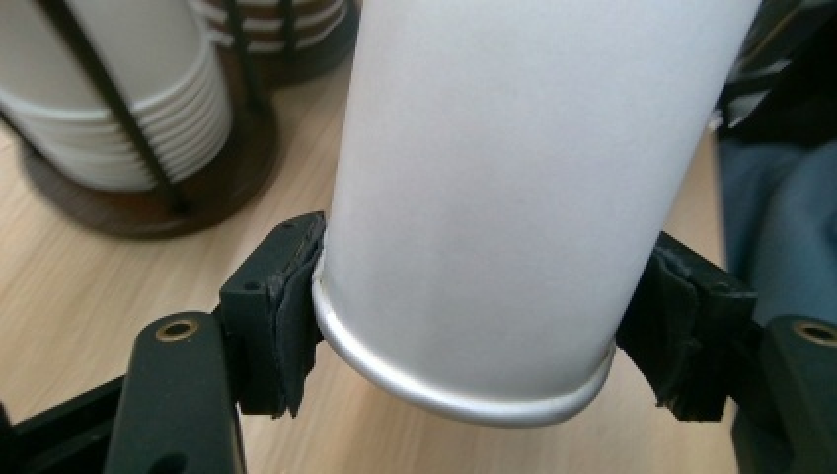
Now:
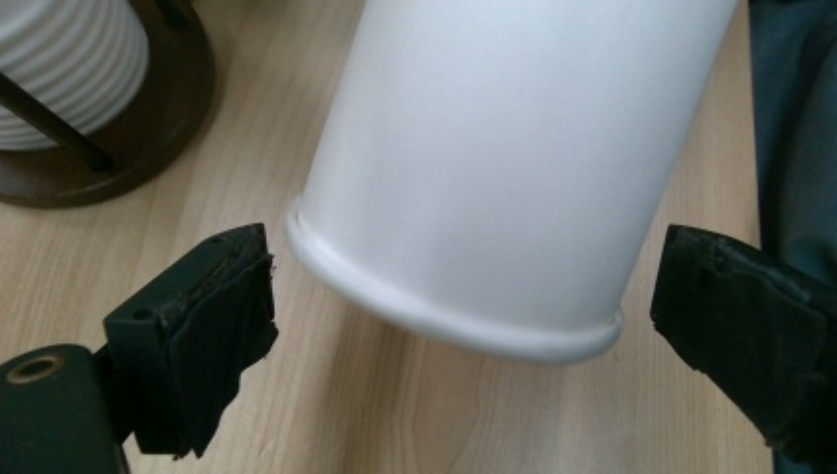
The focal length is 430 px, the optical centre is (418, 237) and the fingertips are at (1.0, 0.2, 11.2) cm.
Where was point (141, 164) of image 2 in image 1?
[205, 215]
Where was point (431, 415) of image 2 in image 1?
[431, 465]
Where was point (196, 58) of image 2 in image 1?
[266, 136]
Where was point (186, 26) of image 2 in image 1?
[261, 112]
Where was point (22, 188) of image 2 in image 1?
[109, 219]
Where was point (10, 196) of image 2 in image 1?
[98, 224]
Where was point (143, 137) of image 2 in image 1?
[214, 191]
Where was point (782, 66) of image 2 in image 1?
[744, 195]
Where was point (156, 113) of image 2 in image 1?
[228, 174]
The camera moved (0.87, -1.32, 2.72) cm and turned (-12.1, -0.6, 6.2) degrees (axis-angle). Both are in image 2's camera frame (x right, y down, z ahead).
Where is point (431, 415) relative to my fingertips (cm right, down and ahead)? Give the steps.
In image 1: (431, 465)
Lens distortion: small
Corrected for the turn = (431, 465) rotated by (12.1, 0.6, -6.2) degrees = (452, 357)
Disparity in y = 357 - 415 = -58 px
Pixels from centre = 357 - 237 = 120 px
Depth = (focal length · move down - pixels from centre · move ahead) / disparity = (430 · (-1.32) - 120 · 2.72) / (-58) = (-567.6 - 326.4) / (-58) = -894 / (-58) = 15.4 cm
Right of the camera = (x - centre x) · depth / focal length = (431 - 418) · 15.4 / 430 = 0.5 cm
Down from the camera = (y - centre y) · depth / focal length = (415 - 237) · 15.4 / 430 = 6.4 cm
Offset = (right, down, depth) - fingertips = (0.5, 6.4, 15.4) - (1.0, 0.2, 11.2) = (-0.5, 6.2, 4.2) cm
If I closed now, would that point be between the fingertips? no
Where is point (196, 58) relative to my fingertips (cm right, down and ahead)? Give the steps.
In image 1: (266, 136)
Lens distortion: small
Corrected for the turn = (266, 136) rotated by (12.1, 0.6, -6.2) degrees = (244, 53)
Disparity in x = 244 - 196 = 48 px
Pixels from centre = 244 - 418 = -174 px
Depth = (focal length · move right - pixels from centre · move ahead) / disparity = (430 · 0.87 - (-174) · 2.72) / 48 = (374.1 - (-473.28)) / 48 = 847.38 / 48 = 17.7 cm
Right of the camera = (x - centre x) · depth / focal length = (196 - 418) · 17.7 / 430 = -9.1 cm
Down from the camera = (y - centre y) · depth / focal length = (58 - 237) · 17.7 / 430 = -7.4 cm
Offset = (right, down, depth) - fingertips = (-9.1, -7.4, 17.7) - (1.0, 0.2, 11.2) = (-10.1, -7.6, 6.5) cm
If I closed now, would that point be between the fingertips? no
